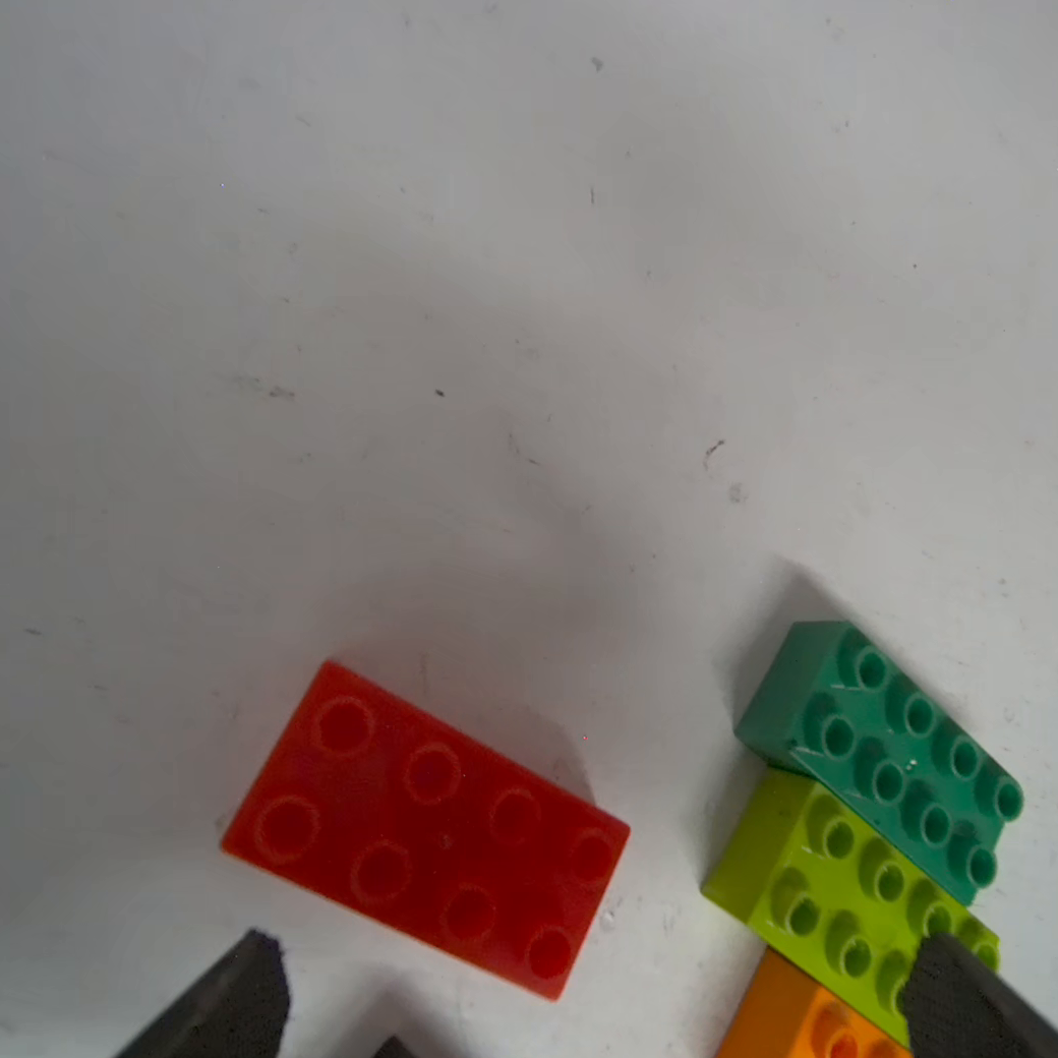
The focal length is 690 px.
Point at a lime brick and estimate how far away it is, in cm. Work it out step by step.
Position in the image: (830, 893)
Edges: (804, 970), (895, 850)
Size in the image = √((895 − 804)² + (970 − 850)²) = 151 px
Physical size ≈ 3.0 cm
Distance = focal length × physical size ÷ size in the image = 690 × 3.0 ÷ 151 = 13.7 cm
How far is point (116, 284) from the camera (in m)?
0.12
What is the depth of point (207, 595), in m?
0.12
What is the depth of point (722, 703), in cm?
16.1
